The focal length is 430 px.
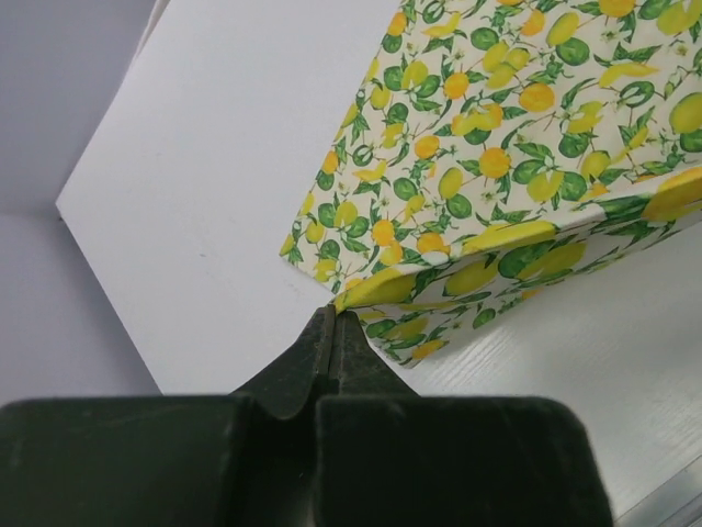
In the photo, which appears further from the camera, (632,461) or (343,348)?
(632,461)

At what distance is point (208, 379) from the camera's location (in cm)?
43.9

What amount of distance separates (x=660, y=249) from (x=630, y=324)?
1.99 inches

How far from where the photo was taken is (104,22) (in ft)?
1.81

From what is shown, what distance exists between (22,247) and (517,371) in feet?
2.10

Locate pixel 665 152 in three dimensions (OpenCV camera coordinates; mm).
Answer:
(194, -73, 264)

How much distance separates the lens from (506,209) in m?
0.31

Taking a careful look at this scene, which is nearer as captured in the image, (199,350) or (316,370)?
(316,370)

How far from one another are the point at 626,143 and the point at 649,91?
0.04m

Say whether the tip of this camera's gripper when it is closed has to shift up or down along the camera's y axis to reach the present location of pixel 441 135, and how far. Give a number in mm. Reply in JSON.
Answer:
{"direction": "up", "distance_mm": 121}

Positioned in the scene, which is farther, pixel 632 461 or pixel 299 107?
pixel 299 107

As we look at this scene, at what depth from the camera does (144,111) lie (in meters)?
0.53

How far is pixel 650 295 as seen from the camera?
267mm

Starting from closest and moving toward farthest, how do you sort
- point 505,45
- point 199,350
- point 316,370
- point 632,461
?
point 316,370, point 632,461, point 505,45, point 199,350

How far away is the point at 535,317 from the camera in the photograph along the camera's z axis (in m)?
0.30

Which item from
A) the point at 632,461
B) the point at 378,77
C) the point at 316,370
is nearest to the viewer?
the point at 316,370

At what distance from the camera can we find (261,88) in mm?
438

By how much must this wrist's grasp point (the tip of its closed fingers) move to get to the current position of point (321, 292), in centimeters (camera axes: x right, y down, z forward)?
(-2.3, 0.4, 23.3)

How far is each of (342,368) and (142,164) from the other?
0.52m

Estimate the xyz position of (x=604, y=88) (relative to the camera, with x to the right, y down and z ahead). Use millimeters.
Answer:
(168, -121, 284)

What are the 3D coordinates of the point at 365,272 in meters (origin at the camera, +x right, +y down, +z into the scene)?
(0.010, 0.003, 0.362)

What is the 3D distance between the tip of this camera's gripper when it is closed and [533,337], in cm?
20.0

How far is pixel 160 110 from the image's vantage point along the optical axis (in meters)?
0.51

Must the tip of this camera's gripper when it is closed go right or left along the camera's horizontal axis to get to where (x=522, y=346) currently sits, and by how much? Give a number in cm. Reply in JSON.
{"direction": "right", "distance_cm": 12.4}

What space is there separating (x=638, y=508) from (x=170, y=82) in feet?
1.95

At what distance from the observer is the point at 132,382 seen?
0.50 meters

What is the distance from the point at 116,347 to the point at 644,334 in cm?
54.5
